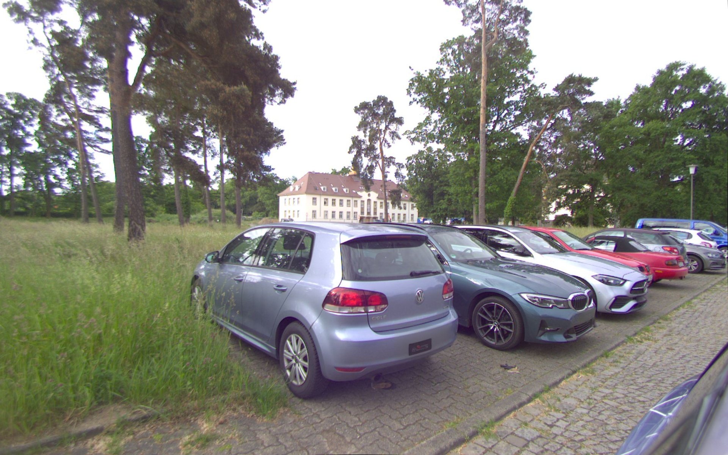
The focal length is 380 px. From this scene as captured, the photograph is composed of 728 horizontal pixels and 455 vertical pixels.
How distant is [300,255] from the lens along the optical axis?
12.0 feet

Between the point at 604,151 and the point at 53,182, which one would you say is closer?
the point at 604,151

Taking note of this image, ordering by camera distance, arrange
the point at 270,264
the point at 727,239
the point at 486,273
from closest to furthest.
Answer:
the point at 270,264, the point at 486,273, the point at 727,239

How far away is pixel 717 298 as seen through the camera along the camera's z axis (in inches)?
319

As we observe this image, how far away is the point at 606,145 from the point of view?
2127 inches

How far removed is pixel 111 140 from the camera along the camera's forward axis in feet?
153

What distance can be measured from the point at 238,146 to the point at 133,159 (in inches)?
192

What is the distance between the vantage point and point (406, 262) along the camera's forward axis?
3.80 meters

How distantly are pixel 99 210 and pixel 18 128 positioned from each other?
59129 millimetres

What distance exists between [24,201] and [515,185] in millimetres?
93700

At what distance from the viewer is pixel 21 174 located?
75447 mm

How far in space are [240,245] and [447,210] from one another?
74.0m

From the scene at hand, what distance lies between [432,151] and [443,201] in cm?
1060

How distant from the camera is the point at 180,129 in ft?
35.6

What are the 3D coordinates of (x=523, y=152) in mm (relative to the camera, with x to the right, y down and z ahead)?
(23926, -9877, 54739)

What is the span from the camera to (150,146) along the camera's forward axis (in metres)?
9.89

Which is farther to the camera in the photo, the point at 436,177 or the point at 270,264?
the point at 436,177

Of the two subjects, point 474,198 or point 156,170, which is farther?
point 474,198

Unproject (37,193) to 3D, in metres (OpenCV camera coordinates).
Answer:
(-68.33, -6.02, 80.00)

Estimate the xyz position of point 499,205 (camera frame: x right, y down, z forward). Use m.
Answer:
(19.83, -2.45, 53.33)

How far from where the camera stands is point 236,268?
14.3 ft

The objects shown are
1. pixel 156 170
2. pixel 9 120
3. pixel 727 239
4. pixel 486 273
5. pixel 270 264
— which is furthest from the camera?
pixel 9 120

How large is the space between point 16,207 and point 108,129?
161 ft
